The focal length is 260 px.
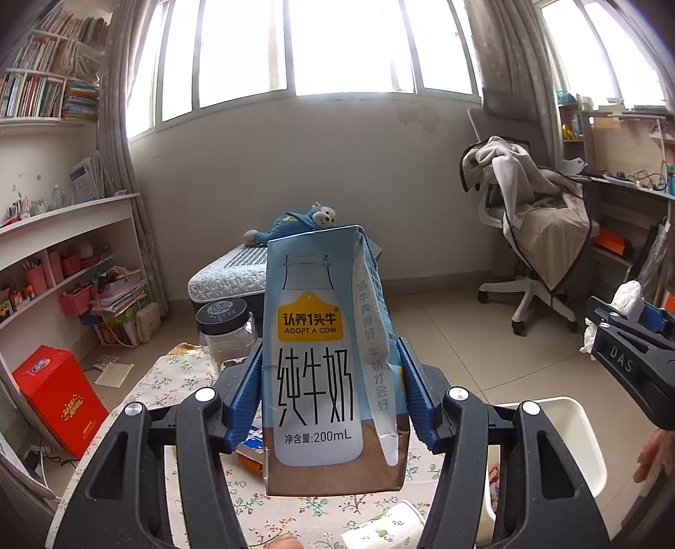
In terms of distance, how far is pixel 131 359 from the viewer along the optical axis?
918 millimetres

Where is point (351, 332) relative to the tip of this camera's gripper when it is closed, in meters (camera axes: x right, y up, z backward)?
(0.008, 0.014, 0.027)

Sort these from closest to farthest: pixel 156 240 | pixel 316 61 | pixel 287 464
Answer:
pixel 287 464 → pixel 316 61 → pixel 156 240

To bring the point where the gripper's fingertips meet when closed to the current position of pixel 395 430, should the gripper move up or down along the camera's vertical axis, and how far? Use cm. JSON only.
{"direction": "down", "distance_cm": 1.9}

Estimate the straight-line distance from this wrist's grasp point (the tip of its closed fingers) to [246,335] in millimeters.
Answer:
299

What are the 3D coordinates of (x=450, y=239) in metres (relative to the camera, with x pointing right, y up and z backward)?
(0.630, 0.213, -1.277)

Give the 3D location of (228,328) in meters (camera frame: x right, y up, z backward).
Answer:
(-0.159, -0.074, -0.371)

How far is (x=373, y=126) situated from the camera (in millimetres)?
1072

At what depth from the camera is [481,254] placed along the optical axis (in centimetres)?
131.4

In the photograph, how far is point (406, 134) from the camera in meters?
1.087

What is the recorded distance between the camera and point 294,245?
0.398ft

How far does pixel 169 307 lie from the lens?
1308mm

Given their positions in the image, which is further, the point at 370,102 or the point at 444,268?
the point at 444,268

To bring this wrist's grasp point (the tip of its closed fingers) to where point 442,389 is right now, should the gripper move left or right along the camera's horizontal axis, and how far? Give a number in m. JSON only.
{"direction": "right", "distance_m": 0.038}

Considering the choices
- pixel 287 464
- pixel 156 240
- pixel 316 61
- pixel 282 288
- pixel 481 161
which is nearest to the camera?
pixel 287 464

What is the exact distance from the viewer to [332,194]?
3.871 feet

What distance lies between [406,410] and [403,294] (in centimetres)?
131.8

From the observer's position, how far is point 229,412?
0.224ft

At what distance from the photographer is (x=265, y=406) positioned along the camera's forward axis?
0.287 feet

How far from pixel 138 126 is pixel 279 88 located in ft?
2.834

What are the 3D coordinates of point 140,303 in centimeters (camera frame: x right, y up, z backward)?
(-97.0, -12.0, -105.3)

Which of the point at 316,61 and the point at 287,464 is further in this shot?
the point at 316,61

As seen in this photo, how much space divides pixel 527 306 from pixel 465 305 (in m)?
0.325

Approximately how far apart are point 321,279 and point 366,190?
115.8 cm

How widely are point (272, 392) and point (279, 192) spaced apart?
118.7cm

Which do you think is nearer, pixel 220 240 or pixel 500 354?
pixel 500 354

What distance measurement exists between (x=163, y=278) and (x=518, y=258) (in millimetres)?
2024
